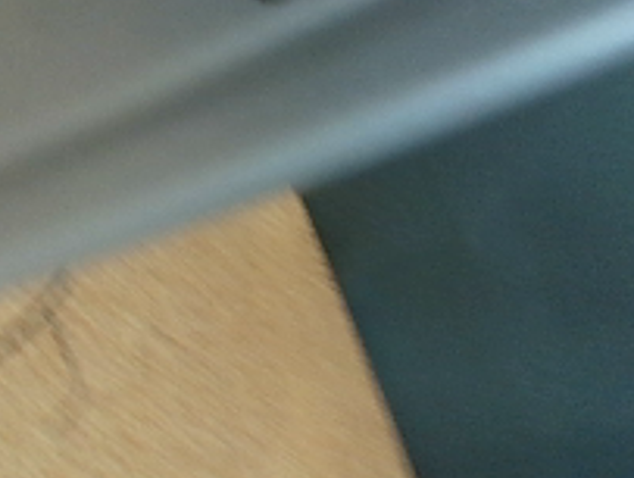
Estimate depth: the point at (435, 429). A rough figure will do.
About 48 cm
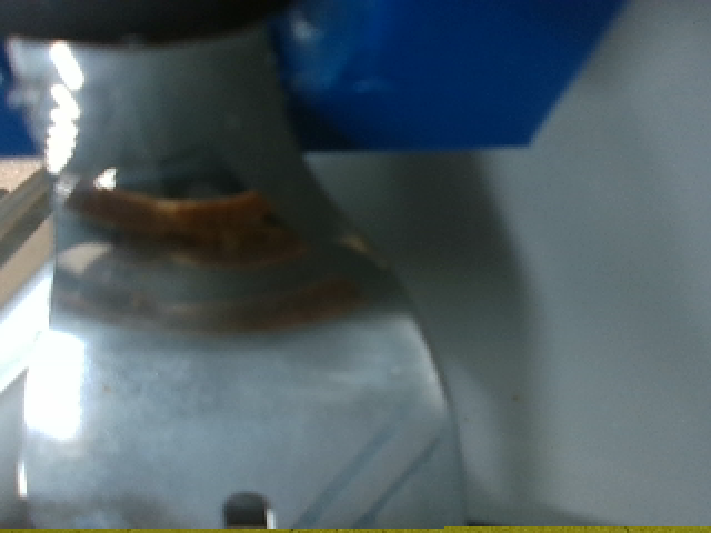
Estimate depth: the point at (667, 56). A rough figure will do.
About 7 cm
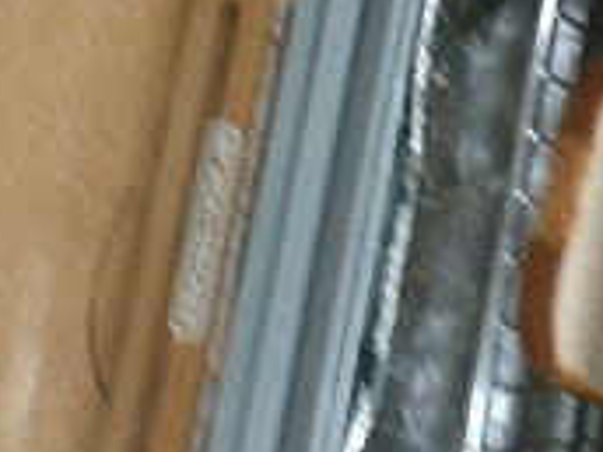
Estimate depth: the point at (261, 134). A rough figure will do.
About 32 cm
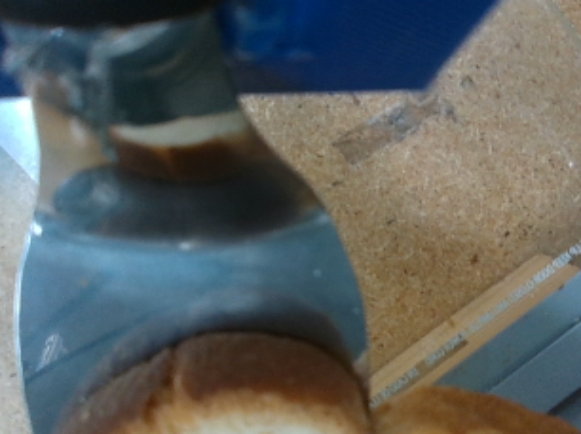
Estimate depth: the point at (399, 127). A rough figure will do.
About 21 cm
